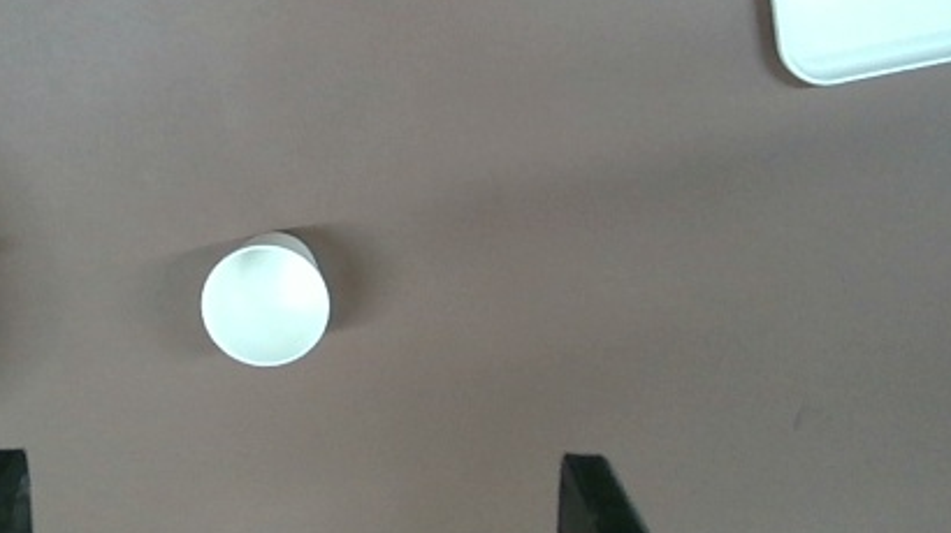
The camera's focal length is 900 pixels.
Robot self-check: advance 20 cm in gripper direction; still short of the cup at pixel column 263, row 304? yes
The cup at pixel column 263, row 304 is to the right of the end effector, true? no
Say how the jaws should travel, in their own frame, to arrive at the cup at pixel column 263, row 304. 4.3 cm left, 5.5 cm down, 37.1 cm forward
